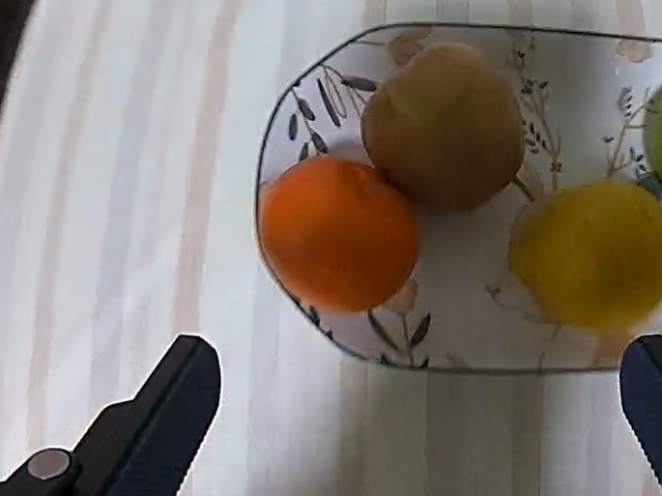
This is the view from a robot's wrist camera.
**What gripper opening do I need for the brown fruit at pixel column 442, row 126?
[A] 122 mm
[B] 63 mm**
[B]

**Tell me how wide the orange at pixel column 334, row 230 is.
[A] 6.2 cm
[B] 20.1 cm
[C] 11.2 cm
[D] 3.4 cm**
[A]

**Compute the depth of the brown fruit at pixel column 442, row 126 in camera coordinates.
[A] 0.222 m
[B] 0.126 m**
[A]

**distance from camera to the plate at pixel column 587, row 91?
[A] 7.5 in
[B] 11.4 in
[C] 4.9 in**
[B]

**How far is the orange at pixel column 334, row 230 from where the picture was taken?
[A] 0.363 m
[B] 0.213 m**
[B]

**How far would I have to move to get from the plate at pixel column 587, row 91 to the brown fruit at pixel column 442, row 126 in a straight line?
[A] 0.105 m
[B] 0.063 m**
[A]

